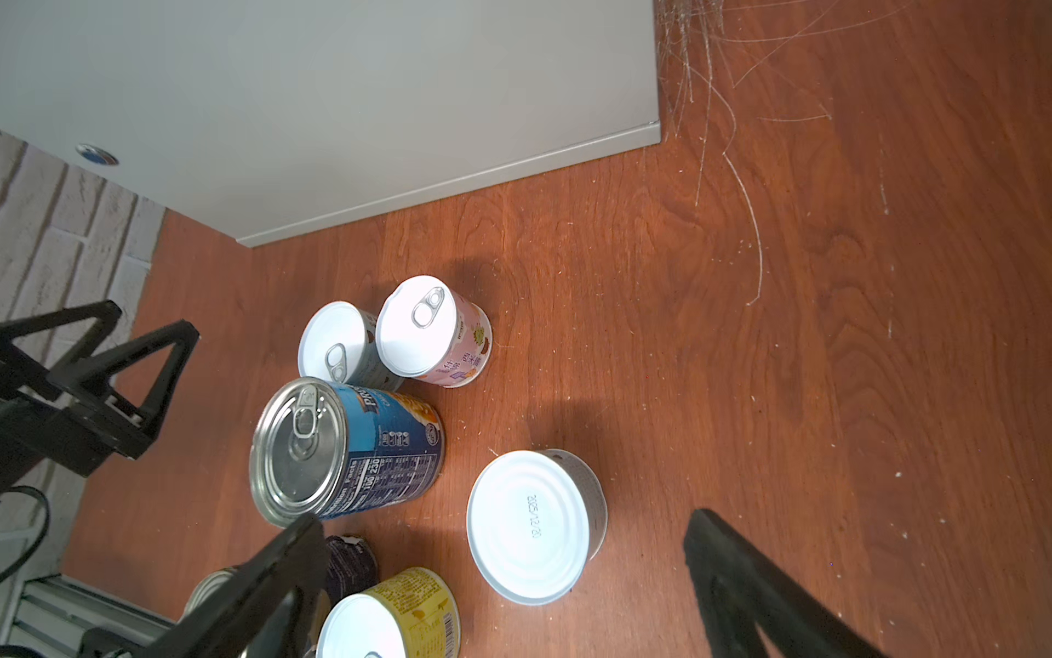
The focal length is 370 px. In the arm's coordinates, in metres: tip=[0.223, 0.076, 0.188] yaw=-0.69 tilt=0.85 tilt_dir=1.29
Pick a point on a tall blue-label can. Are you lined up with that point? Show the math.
Tall blue-label can: pixel (348, 446)
Spot straight below the gripper: (610, 473)
Offset right in the image ≈ -0.136 m
Offset up in the image ≈ 0.019 m
Image right, in the arm's axes = (cos(yaw), sin(yaw)) = (cos(-0.69), sin(-0.69)) = (0.771, -0.637)
Image up, in the arm's axes = (-sin(yaw), cos(yaw)) = (0.637, 0.771)
Move = offset right * image right + offset up * image up = -0.136 * (0.771, -0.637) + 0.019 * (0.637, 0.771) = (-0.093, 0.101) m
Target = tip + move = (0.223, 0.076) + (-0.093, 0.101) = (0.130, 0.177) m
Length of the move = sqrt((-0.093)^2 + 0.101^2) = 0.137 m
Lined up (within 0.02 m)? 0.137 >= 0.02, so no
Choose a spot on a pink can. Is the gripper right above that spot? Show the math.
Pink can: pixel (433, 330)
Spot straight below the gripper: (610, 473)
Offset right in the image ≈ -0.114 m
Offset up in the image ≈ 0.095 m
Image right, in the arm's axes = (cos(yaw), sin(yaw)) = (cos(-0.69), sin(-0.69)) = (0.771, -0.637)
Image up, in the arm's axes = (-sin(yaw), cos(yaw)) = (0.637, 0.771)
Move = offset right * image right + offset up * image up = -0.114 * (0.771, -0.637) + 0.095 * (0.637, 0.771) = (-0.027, 0.146) m
Target = tip + move = (0.223, 0.076) + (-0.027, 0.146) = (0.196, 0.222) m
Length of the move = sqrt((-0.027)^2 + 0.146^2) = 0.148 m
Lined up (within 0.02 m)? 0.148 >= 0.02, so no
